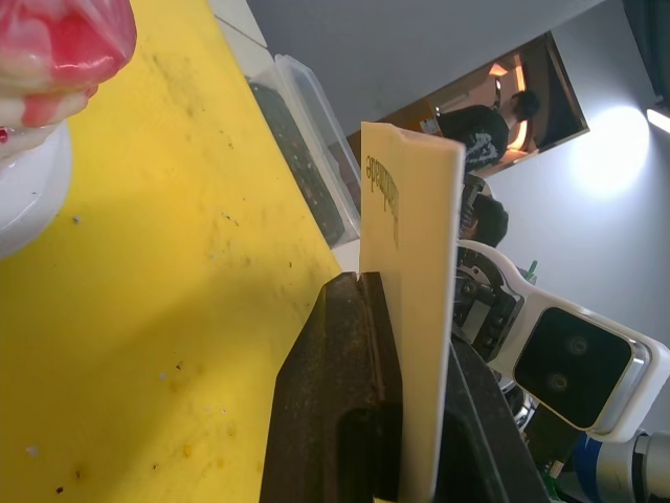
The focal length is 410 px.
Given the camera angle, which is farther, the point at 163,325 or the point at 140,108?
the point at 140,108

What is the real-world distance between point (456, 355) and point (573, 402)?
141 millimetres

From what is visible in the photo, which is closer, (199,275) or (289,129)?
(199,275)

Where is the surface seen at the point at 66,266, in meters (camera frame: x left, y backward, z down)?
(0.077, -0.118, 0.004)

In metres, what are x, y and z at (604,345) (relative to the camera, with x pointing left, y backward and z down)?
(-0.110, -0.168, 0.038)

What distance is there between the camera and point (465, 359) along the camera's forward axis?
6.7 cm

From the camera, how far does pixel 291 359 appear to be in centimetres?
6.7

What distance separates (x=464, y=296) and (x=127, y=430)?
0.518 ft

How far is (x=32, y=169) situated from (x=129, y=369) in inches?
2.46

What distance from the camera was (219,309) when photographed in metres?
0.172

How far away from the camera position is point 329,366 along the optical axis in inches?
2.48

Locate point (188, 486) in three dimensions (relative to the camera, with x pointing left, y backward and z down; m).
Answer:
(0.044, -0.123, 0.070)

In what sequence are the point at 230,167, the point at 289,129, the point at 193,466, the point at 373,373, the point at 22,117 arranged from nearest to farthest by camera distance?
the point at 373,373
the point at 22,117
the point at 193,466
the point at 230,167
the point at 289,129

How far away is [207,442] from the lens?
13.7cm

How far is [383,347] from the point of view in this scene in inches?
2.55

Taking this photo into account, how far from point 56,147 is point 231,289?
0.088 metres

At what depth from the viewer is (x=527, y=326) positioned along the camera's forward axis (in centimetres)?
19.1

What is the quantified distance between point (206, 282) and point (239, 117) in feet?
0.477

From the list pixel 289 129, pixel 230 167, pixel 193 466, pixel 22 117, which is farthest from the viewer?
pixel 289 129

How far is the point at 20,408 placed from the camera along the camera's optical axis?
0.091 m

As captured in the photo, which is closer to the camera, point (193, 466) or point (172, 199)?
point (193, 466)

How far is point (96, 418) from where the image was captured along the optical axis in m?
0.106
